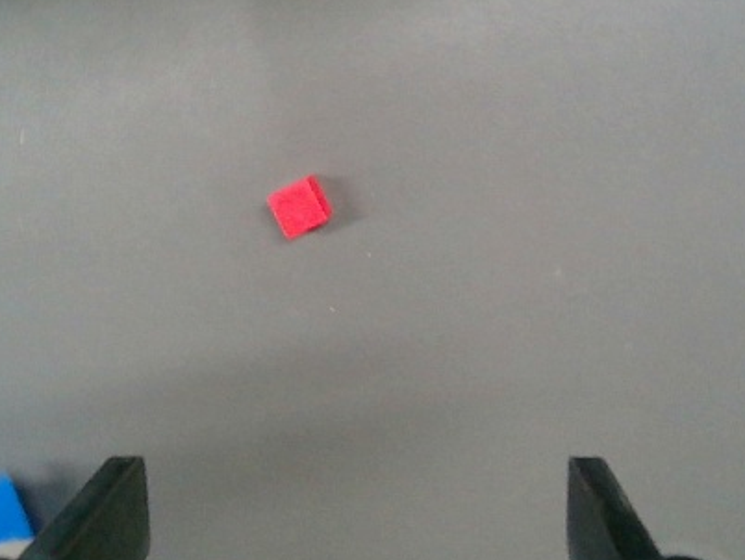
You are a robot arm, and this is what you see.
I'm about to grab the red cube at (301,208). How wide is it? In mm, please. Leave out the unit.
44
